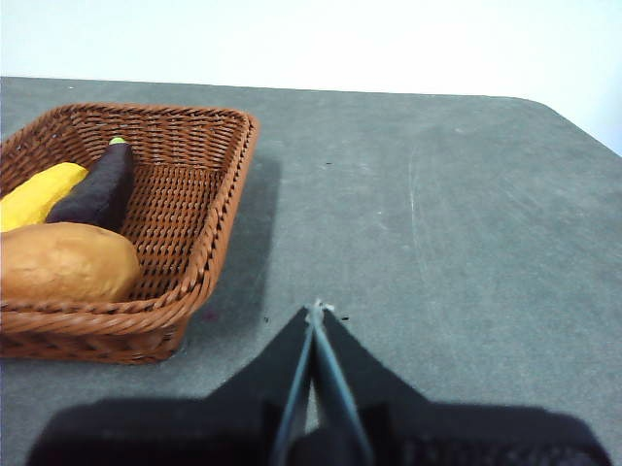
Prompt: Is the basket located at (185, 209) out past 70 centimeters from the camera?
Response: Nope.

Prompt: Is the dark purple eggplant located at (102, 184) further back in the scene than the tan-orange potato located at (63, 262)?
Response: Yep.

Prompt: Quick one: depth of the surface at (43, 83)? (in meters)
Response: 0.651 meters.

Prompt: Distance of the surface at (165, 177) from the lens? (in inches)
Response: 16.4 inches.

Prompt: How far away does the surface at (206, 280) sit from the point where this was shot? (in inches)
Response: 8.9 inches.

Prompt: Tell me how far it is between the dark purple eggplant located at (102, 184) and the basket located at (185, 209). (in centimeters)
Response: 7.1 centimeters.

